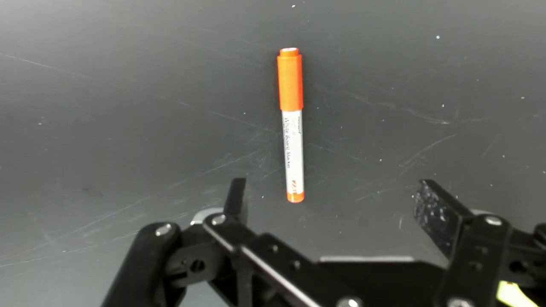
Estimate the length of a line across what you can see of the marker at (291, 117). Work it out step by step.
Physical size ≈ 14.3 cm
Edges: (288, 47), (295, 202)
Apparent size = √((295 - 288)² + (202 - 47)²) = 155 px
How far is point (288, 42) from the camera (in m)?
0.258
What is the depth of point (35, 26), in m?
0.251
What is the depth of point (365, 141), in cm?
29.4
